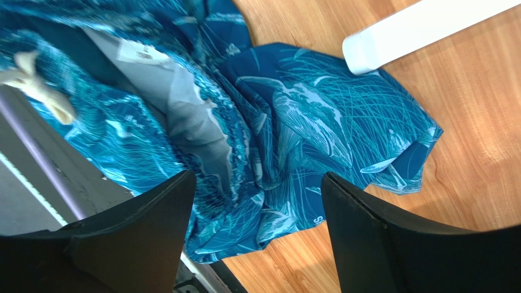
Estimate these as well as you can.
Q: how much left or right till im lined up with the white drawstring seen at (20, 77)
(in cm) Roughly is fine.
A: 17 centimeters left
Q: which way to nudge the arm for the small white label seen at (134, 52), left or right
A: Left
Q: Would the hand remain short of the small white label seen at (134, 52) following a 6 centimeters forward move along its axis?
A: Yes
